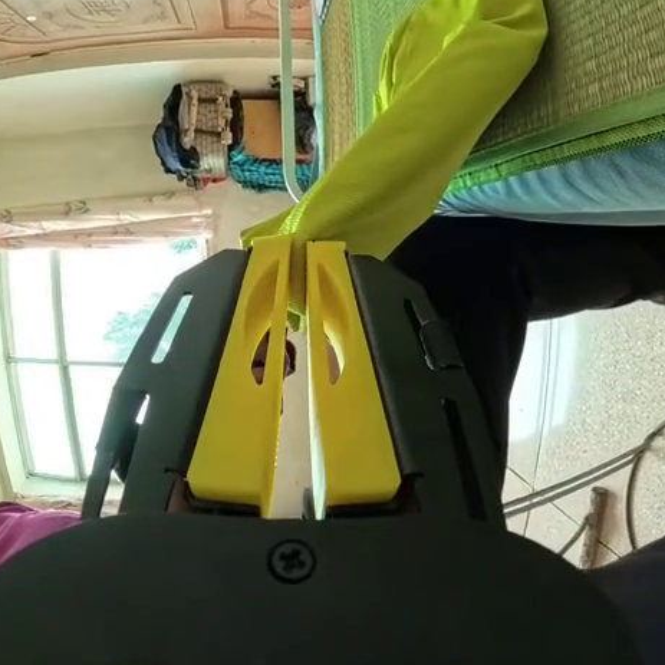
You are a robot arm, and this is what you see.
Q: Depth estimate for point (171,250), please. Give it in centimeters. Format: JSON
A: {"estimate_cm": 295.8}
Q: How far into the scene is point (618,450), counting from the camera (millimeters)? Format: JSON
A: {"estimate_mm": 783}
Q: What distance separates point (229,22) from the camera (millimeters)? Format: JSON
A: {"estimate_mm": 1540}
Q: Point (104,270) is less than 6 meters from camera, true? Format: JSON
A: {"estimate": true}
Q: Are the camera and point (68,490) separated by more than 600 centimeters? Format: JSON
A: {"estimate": false}
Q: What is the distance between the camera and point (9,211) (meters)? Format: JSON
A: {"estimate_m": 2.480}
